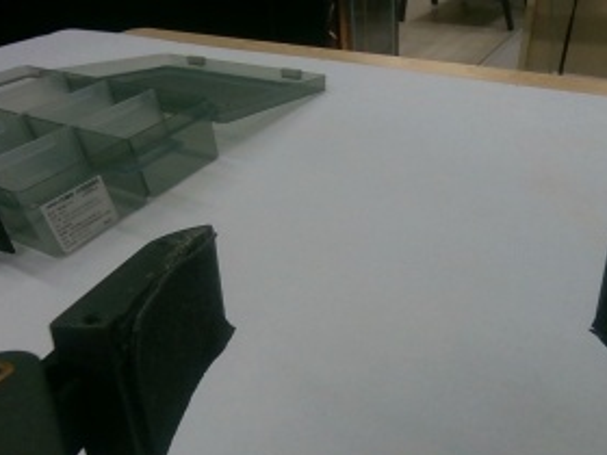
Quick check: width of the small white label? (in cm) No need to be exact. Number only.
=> 3
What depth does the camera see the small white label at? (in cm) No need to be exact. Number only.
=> 24
